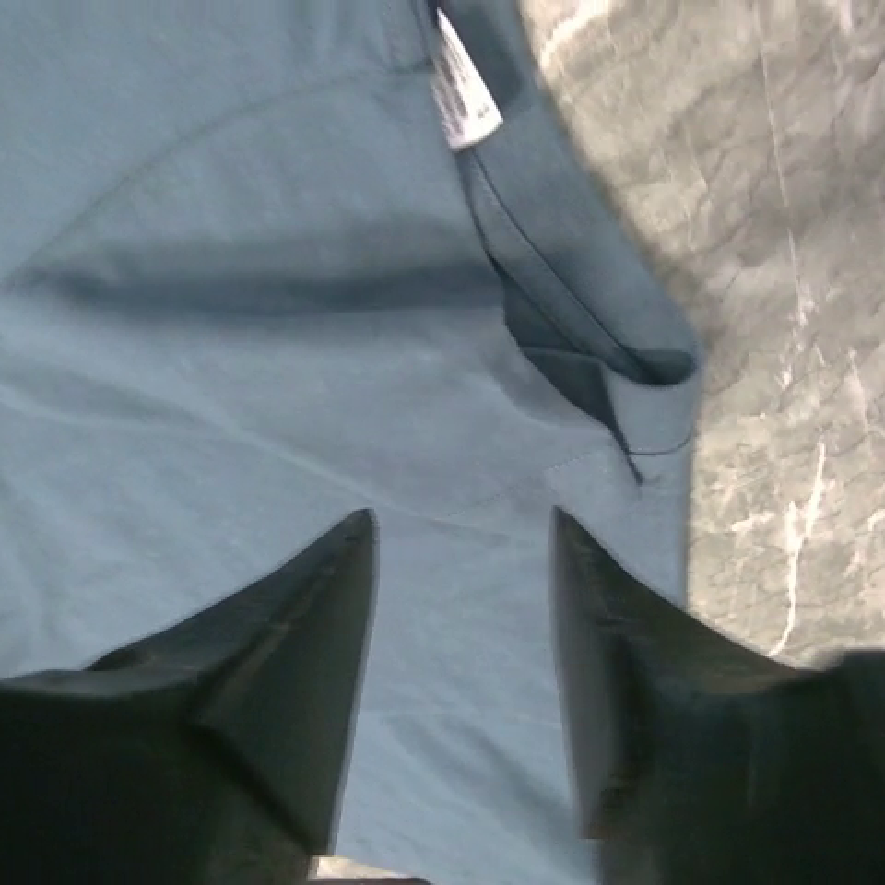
fingers to the cloth located at (211, 305) forward along the approach axis	10.1 centimetres
gripper lateral delta to the cloth located at (211, 305)	left: 8.5 centimetres
remaining stroke from the gripper tips to the small white label located at (469, 115)	9.3 centimetres
